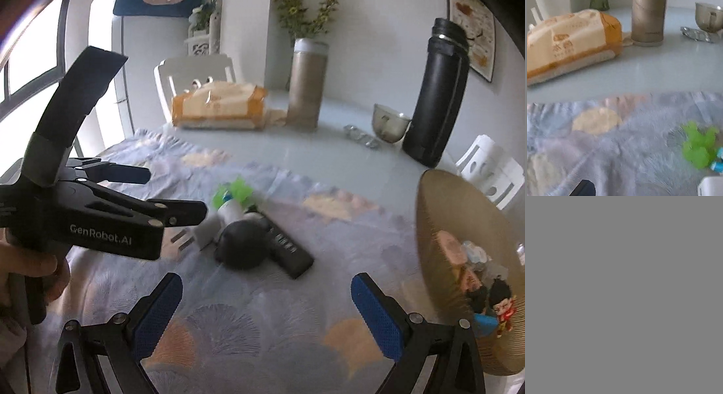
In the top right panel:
> camera to the quilted cloth at (x=612, y=169) distance pls
Maybe 143 millimetres.
> Between the translucent green plastic toy at (x=699, y=147) and the smooth pale glossy table at (x=696, y=67), which is nearer the lens?
The translucent green plastic toy is in front.
> Say the depth of the spot at (x=596, y=126).
184 millimetres or so.
> What's the camera depth reading for the spot at (x=592, y=170)?
It's roughly 142 millimetres from the lens.
> Give the 3D distance separating the quilted cloth at (x=612, y=169) and the translucent green plastic toy at (x=699, y=147).
It's about 80 millimetres.
> Guess how far the spot at (x=648, y=136) is from the lens.
167 millimetres, roughly.
